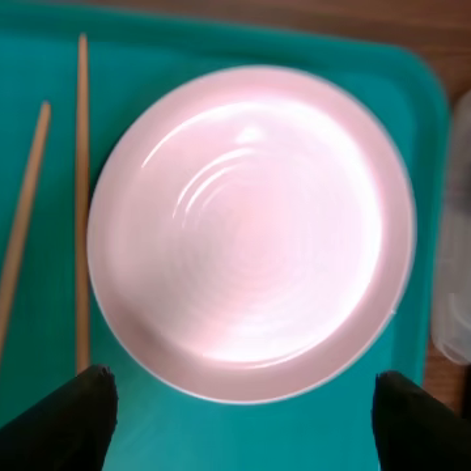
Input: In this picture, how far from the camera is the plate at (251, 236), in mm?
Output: 251 mm
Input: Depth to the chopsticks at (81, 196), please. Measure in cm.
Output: 22.7 cm
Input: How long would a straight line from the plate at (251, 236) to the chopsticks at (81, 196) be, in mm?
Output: 97 mm
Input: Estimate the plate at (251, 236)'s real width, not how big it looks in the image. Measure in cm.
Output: 19.2 cm
